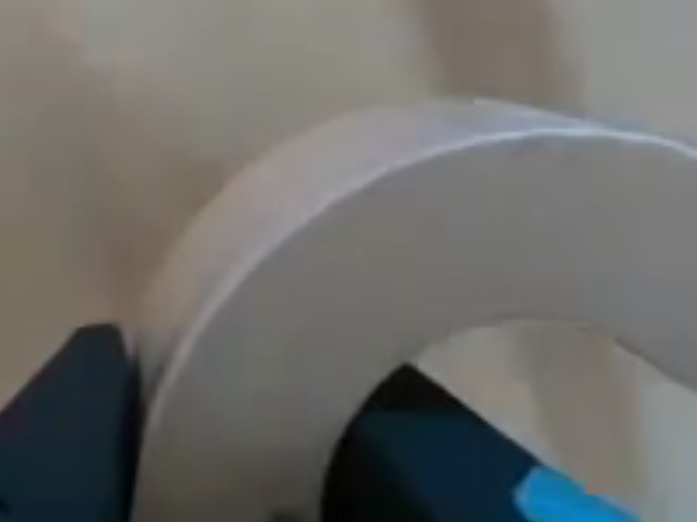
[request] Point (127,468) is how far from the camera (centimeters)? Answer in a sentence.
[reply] I'd say 8.4 centimeters.
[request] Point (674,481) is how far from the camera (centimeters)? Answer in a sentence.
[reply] I'd say 16.2 centimeters.
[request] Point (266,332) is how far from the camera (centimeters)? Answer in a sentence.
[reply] I'd say 8.5 centimeters.
